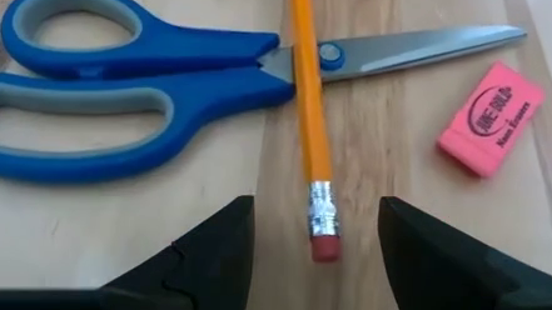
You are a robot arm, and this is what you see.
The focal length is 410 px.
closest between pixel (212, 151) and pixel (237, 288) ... pixel (237, 288)
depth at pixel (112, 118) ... 12.7 cm
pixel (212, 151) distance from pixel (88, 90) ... 4.1 cm
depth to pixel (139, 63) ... 12.7 cm
